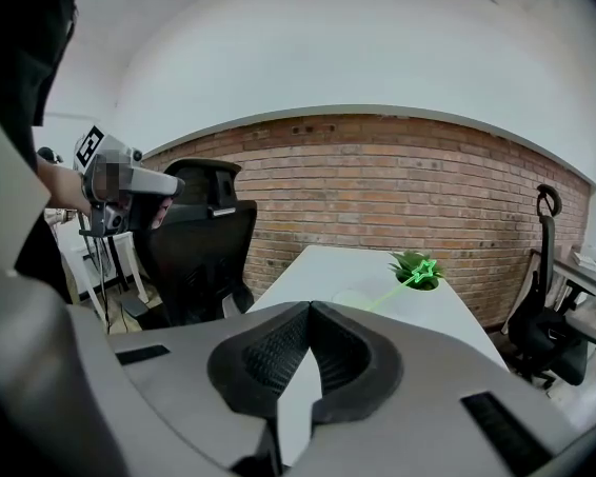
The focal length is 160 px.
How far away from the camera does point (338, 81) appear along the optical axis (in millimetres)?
509

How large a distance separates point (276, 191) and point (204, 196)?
0.444 metres

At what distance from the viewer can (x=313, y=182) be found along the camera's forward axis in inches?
31.86

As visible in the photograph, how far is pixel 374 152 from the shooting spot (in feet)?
2.228

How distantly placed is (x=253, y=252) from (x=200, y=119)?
0.905m

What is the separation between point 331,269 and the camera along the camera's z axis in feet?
2.074

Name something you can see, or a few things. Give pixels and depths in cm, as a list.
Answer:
- brick wall (393, 185): 69.8 cm
- star stick (421, 273): 30.7 cm

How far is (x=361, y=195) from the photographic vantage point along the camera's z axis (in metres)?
0.757

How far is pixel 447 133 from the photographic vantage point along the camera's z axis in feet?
1.719

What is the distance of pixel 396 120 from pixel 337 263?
2.554 ft

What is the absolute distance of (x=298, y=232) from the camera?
908 millimetres

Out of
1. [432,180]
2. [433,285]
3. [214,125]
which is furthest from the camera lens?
[214,125]

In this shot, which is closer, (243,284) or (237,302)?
(237,302)

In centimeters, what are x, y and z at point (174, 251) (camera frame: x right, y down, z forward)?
(-36.9, 4.2, 41.6)

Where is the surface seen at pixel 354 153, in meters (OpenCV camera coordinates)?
(0.282, -0.431, 0.709)

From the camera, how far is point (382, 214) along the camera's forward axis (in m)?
0.751

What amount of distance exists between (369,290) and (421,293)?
19.1 centimetres

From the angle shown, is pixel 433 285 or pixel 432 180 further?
pixel 432 180
